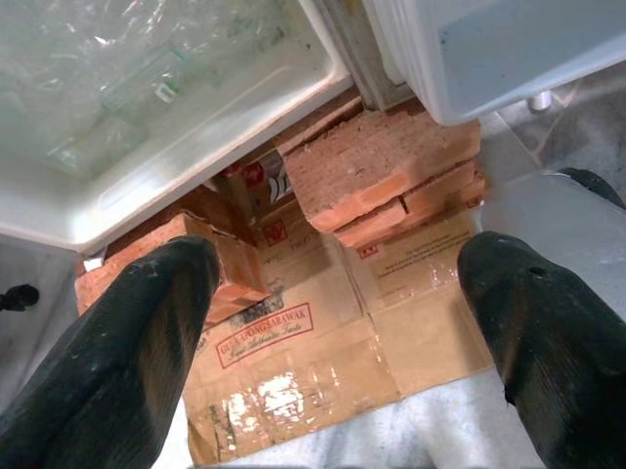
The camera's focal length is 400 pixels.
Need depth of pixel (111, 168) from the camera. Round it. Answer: 52 cm.
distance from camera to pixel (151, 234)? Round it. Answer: 53 cm.
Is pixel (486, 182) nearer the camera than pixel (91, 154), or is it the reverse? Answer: Pixel (91, 154).
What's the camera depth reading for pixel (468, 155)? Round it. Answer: 44 cm.
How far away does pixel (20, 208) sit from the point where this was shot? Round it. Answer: 45 cm.
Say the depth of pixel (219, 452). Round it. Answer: 62 cm.
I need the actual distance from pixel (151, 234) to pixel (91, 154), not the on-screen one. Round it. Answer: 12 cm.
